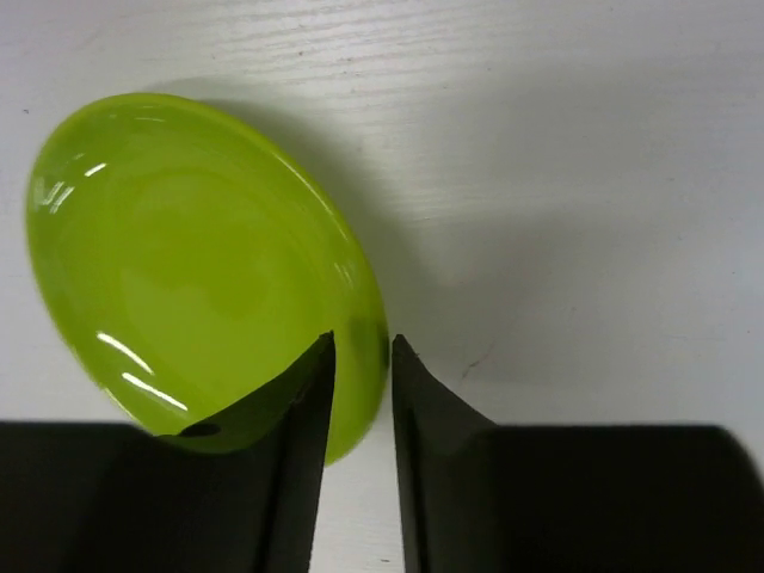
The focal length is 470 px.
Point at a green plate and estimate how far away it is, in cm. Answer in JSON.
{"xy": [192, 264], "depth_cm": 18.2}
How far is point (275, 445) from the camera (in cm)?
7.4
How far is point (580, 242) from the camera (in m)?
0.154
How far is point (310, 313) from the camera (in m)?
0.178
